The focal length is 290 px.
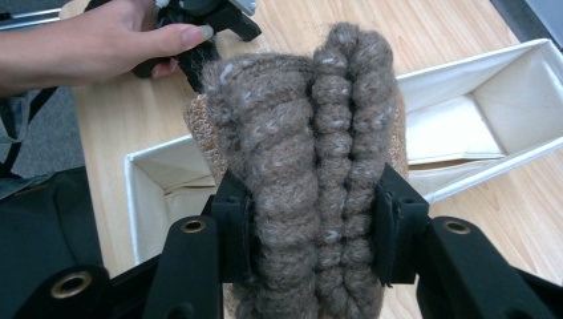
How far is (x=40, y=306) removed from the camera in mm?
49

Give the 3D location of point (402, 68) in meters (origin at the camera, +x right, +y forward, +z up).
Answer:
(0.162, 0.381, 0.120)

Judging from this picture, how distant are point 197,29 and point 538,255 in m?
0.420

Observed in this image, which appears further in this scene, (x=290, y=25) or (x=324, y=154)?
(x=290, y=25)

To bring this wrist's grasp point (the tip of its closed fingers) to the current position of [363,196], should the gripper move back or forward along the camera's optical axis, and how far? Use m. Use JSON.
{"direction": "back", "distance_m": 0.030}

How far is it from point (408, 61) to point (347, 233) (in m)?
0.372

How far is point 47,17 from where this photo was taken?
107.5 cm

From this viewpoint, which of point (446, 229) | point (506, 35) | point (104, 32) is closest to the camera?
point (446, 229)

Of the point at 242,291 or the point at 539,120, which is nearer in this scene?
the point at 242,291

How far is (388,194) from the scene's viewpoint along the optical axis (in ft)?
0.253

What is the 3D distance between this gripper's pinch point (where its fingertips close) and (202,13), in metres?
0.195

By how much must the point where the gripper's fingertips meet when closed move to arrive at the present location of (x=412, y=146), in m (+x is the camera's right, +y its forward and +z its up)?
(0.143, 0.221, 0.021)

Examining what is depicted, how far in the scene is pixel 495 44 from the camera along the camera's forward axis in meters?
0.415

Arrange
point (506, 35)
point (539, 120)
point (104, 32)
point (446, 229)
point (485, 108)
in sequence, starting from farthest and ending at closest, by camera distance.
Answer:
point (506, 35) → point (485, 108) → point (539, 120) → point (104, 32) → point (446, 229)

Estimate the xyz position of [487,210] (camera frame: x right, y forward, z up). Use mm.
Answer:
(236, 327, -59)

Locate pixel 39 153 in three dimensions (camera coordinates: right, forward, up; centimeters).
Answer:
(-76.4, 90.5, 1.8)

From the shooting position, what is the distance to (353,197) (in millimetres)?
82

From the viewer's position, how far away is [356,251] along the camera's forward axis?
81 millimetres

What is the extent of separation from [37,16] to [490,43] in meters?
1.426

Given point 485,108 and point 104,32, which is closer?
point 104,32

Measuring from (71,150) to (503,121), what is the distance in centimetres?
110.3

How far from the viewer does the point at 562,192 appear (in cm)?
34.5

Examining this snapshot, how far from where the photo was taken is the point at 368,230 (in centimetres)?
8.3

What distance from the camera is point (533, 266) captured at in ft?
1.020

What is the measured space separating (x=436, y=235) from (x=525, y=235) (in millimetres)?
358

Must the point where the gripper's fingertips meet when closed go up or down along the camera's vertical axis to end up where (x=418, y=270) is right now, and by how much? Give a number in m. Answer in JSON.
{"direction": "down", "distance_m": 0.021}

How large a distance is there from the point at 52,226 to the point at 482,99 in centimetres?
53.5
